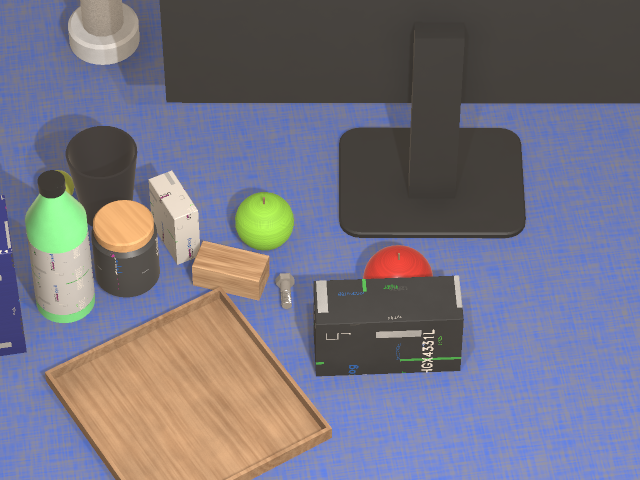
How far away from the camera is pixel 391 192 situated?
10.083 feet

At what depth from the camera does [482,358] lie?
2.927 metres

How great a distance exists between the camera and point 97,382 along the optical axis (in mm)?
2902

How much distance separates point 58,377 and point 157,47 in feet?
1.727

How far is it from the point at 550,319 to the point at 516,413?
140mm

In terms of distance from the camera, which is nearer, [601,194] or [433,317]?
[433,317]

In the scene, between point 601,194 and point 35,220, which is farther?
point 601,194

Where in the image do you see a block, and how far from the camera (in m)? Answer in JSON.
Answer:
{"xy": [231, 270], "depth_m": 2.963}

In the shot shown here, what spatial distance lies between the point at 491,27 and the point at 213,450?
1.843ft

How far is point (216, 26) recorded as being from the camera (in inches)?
113.56

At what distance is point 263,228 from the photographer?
298.3 centimetres

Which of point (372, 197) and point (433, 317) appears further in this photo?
point (372, 197)

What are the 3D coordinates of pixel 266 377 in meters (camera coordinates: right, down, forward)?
(-0.060, 0.154, 2.906)

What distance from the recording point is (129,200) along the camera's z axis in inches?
116.20

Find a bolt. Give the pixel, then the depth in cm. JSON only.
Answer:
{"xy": [285, 288], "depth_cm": 297.3}

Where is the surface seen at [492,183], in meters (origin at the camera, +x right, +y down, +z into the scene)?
(0.205, -0.067, 3.082)

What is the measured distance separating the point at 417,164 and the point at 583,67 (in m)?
0.231

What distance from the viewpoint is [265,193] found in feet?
9.868

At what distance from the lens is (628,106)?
3176 mm
